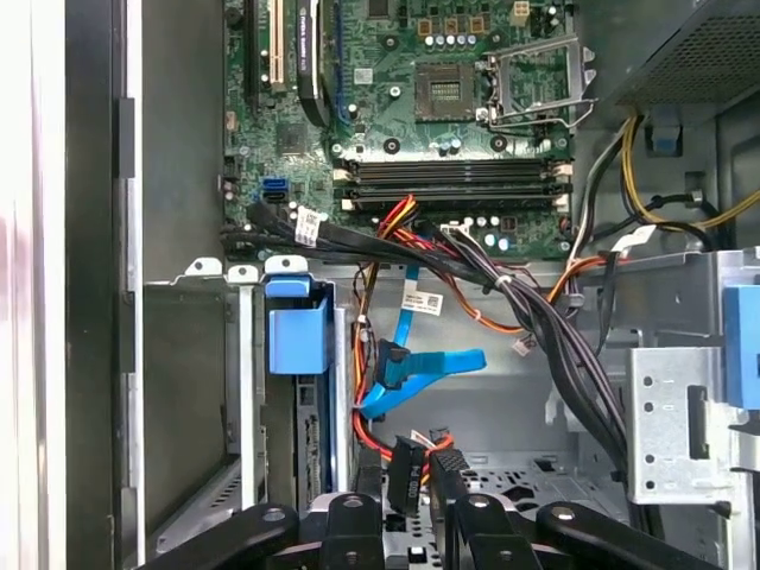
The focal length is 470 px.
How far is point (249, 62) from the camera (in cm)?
33.1
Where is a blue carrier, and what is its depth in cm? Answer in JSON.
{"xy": [297, 340], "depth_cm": 19.1}
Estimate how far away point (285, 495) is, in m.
0.194
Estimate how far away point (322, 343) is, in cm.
19.2
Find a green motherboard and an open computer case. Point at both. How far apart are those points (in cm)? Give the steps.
Green motherboard: pixel (450, 119), depth ≈ 32.9 cm
Open computer case: pixel (95, 297), depth ≈ 17.7 cm
Offset in the image plane ≈ 20.0 cm
Depth offset = 32.9 - 17.7 = 15.2 cm
Total distance = √(offset in the image plane² + depth offset²) = √(20.0² + 15.2²) = 25.1 cm
